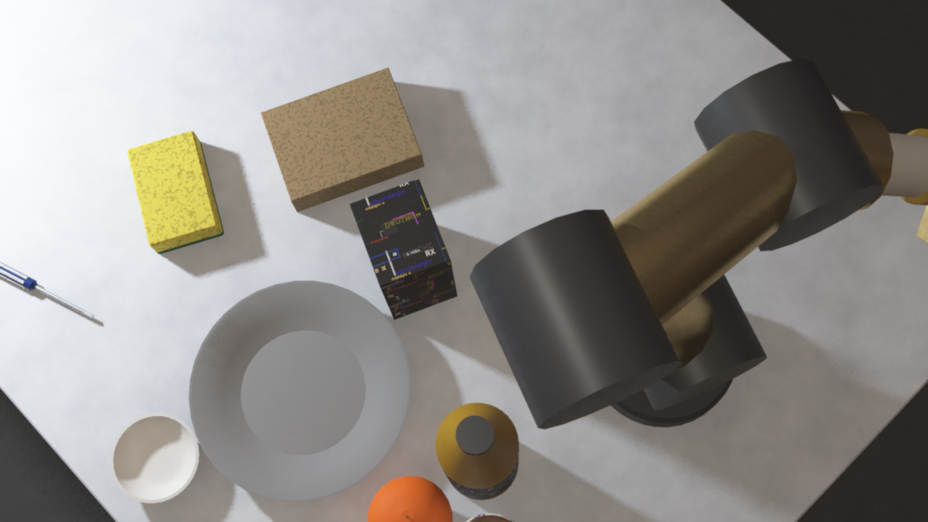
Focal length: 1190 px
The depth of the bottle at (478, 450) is 92 cm.
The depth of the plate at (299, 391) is 113 cm.
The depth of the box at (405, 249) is 103 cm.
